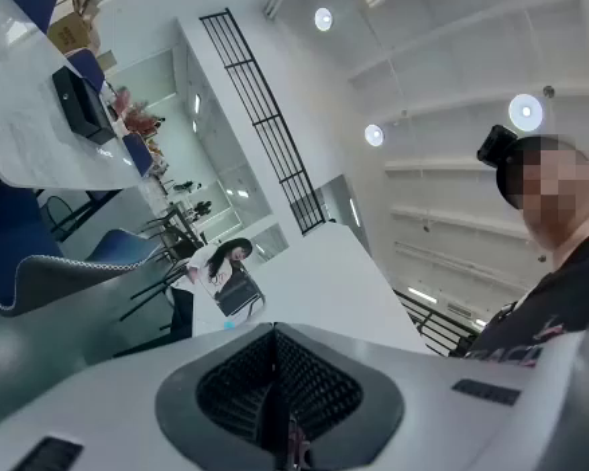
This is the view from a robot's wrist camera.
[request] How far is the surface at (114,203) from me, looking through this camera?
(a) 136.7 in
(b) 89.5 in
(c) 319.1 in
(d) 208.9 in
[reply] b
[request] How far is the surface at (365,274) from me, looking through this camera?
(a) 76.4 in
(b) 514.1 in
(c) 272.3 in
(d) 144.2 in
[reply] d
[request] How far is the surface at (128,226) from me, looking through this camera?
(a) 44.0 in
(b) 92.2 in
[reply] b
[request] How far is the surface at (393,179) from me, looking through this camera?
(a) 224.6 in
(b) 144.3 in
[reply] a
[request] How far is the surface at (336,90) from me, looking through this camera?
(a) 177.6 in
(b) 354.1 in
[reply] a
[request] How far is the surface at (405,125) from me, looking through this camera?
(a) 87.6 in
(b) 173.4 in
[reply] b
